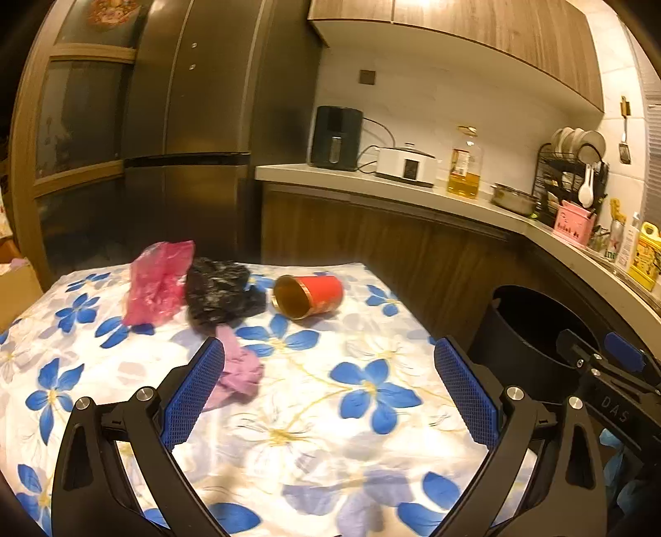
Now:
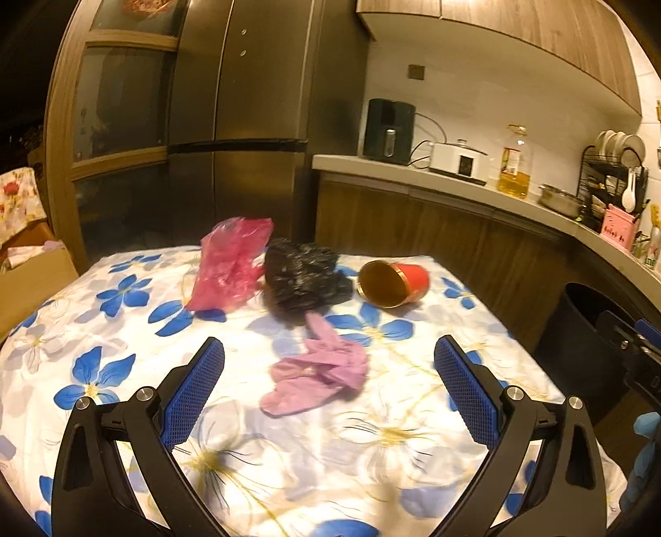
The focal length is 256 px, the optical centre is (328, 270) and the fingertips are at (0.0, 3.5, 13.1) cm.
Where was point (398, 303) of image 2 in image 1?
[304, 315]
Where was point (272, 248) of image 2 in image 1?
[191, 267]
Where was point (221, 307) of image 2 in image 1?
[151, 321]
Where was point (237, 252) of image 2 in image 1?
[162, 273]
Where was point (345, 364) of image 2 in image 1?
[236, 372]
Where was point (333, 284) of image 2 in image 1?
[242, 299]
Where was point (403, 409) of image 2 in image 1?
[292, 414]
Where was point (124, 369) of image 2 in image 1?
[76, 376]
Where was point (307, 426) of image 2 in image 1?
[207, 423]
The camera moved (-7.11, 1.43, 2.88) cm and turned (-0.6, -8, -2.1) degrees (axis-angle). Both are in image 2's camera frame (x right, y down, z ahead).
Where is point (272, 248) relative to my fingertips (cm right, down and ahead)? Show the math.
In image 1: (191, 267)
Lens distortion: too large to triangulate
Estimated depth ~ 29.5 cm
Right of the camera ~ -6.6 cm
Down from the camera ~ -2.6 cm
Offset = (right, down, depth) - fingertips = (-6.6, -2.6, 29.5) - (0.0, 3.5, 13.1) = (-6.6, -6.1, 16.4) cm
Would the fingertips close on that exact spot? no
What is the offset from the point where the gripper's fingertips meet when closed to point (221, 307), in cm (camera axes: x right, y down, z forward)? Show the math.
In image 1: (151, 321)
Lens distortion: too large to triangulate
Estimated depth ~ 26.5 cm
Right of the camera ~ -12.0 cm
Down from the camera ~ 4.1 cm
Offset = (right, down, depth) - fingertips = (-12.0, 4.1, 26.5) - (0.0, 3.5, 13.1) = (-12.0, 0.6, 13.4) cm
Would the fingertips close on that exact spot? no
